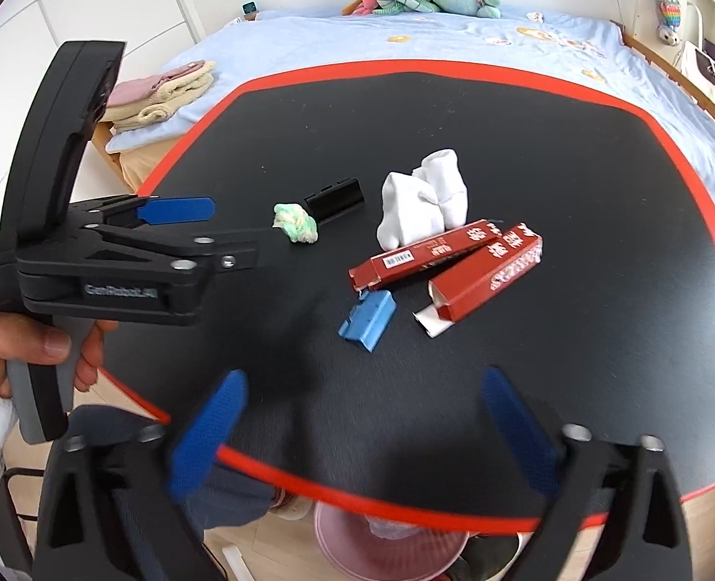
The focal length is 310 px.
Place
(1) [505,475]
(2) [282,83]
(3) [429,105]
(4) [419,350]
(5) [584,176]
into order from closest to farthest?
(1) [505,475] < (4) [419,350] < (5) [584,176] < (3) [429,105] < (2) [282,83]

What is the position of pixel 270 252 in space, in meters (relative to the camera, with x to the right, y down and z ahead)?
(-0.040, -0.017, 0.137)

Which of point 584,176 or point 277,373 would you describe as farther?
point 584,176

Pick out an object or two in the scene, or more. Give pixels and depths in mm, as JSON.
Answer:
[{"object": "blue scrap", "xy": [368, 319], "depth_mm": 160}, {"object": "pink waste bin", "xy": [387, 546], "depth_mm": 403}, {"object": "green crumpled wad", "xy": [295, 222], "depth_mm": 202}, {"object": "white crumpled tissue", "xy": [423, 196], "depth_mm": 171}, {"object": "black clip", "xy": [337, 198], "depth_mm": 214}]

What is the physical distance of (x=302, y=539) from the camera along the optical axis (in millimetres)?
469

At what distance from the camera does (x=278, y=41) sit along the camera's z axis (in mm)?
757

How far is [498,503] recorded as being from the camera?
0.111 meters

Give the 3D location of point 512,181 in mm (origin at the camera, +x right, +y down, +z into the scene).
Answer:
(121, -85, 208)

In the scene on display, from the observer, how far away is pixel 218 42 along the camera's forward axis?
777mm

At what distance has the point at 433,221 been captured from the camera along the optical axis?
0.175 m

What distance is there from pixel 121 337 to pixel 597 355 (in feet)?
1.142

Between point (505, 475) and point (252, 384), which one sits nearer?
point (505, 475)

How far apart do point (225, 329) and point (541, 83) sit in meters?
0.472

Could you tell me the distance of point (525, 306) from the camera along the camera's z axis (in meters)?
0.159

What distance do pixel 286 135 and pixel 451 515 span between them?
352mm

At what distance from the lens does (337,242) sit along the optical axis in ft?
0.677

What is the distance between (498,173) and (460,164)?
3.3cm

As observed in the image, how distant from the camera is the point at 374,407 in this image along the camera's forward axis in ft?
0.489
